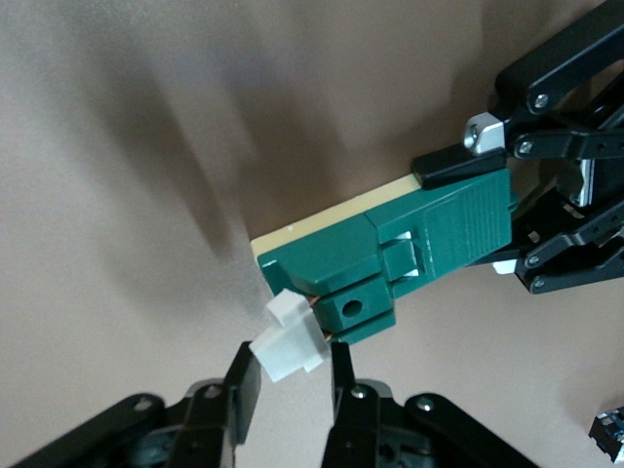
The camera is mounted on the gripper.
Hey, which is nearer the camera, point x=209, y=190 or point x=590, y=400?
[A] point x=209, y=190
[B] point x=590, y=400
A
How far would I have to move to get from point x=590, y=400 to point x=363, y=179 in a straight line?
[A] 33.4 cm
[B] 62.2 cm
A
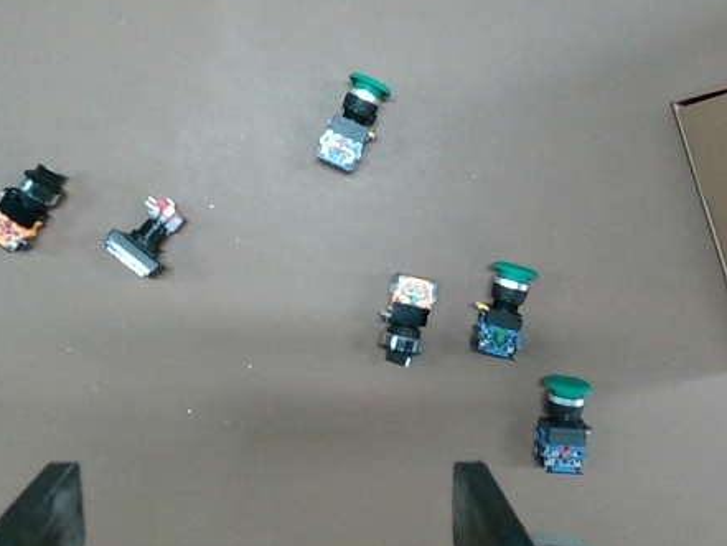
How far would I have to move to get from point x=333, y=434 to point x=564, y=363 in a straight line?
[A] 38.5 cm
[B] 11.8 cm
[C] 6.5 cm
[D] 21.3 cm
D
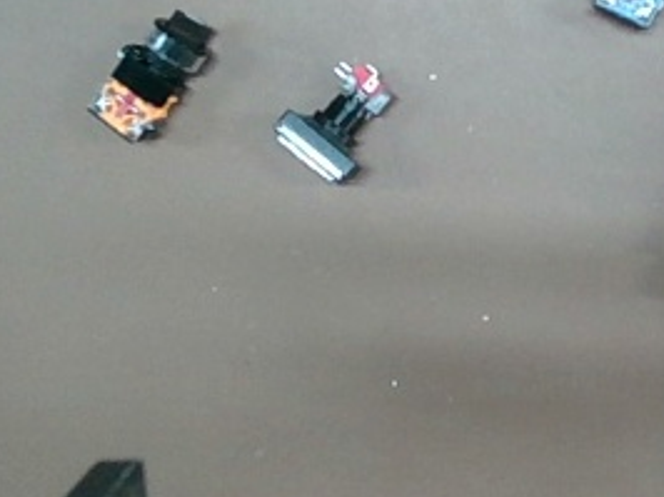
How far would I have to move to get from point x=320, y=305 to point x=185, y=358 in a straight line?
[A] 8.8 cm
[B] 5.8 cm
A
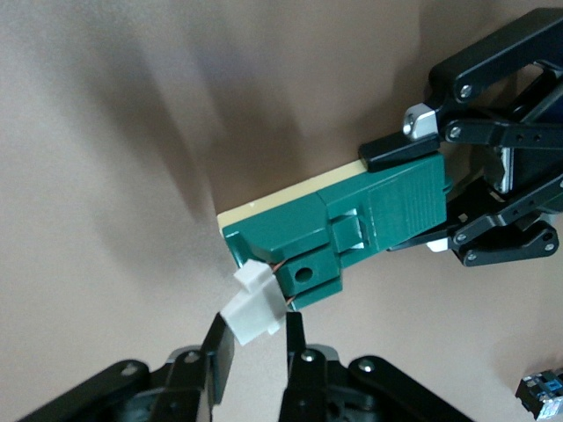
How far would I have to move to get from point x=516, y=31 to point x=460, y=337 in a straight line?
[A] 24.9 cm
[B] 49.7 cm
A
